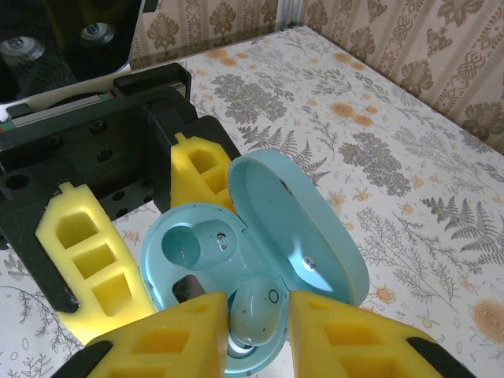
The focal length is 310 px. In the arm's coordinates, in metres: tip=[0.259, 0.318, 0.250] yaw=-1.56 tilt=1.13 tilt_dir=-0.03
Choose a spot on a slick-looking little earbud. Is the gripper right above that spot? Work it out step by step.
Slick-looking little earbud: at (256, 309)
Where the gripper would land: (258, 305)
Gap right in the picture ≈ -0.001 m
Gap up in the picture ≈ -0.001 m
Picture right, in the arm's axes = (cos(yaw), sin(yaw)) = (cos(-1.56), sin(-1.56)) = (0.011, -1.000)
Picture up, in the arm's axes = (-sin(yaw), cos(yaw)) = (1.000, 0.011)
Move = gap right * picture right + gap up * picture up = -0.001 * (0.011, -1.000) + (-0.001) * (1.000, 0.011) = (-0.001, 0.001) m
New position = tip + move = (0.259, 0.318) + (-0.001, 0.001) = (0.258, 0.319) m
Distance to move = sqrt((-0.001)^2 + 0.001^2) = 0.001 m
Lined up (within 0.02 m)? 0.001 < 0.02, so yes
